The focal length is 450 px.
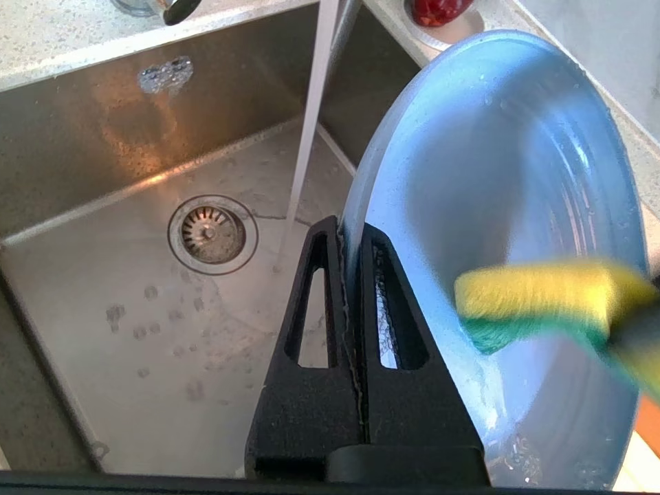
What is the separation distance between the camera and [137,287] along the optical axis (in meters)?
0.49

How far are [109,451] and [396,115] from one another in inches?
17.27

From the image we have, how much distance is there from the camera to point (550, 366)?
8.05 inches

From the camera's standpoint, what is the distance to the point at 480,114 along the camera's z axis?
181mm

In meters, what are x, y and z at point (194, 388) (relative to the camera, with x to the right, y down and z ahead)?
(-0.145, 0.151, 0.469)

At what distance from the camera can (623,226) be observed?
0.21 meters

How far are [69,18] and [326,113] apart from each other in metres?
0.33

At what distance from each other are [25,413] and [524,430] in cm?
33.3

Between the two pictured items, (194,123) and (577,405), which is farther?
(194,123)

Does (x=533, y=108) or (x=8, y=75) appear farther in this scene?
(x=8, y=75)

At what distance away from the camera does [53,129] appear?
1.320 ft

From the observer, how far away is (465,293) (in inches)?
7.03

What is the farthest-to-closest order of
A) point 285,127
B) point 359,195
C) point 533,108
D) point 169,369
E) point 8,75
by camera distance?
1. point 285,127
2. point 169,369
3. point 8,75
4. point 533,108
5. point 359,195

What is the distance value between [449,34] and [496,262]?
1.202 feet

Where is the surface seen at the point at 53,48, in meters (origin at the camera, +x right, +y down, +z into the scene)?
(-0.235, -0.169, 0.363)

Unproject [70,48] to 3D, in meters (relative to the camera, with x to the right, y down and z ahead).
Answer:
(-0.223, -0.171, 0.368)

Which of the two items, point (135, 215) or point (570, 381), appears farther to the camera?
point (135, 215)

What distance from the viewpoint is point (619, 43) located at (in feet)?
1.41

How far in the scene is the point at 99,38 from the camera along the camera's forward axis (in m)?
0.38

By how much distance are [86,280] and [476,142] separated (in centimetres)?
44.8

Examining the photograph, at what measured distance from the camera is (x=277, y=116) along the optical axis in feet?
2.03

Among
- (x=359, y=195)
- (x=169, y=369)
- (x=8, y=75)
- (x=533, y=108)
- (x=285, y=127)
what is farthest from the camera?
(x=285, y=127)

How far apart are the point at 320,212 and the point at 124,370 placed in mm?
310
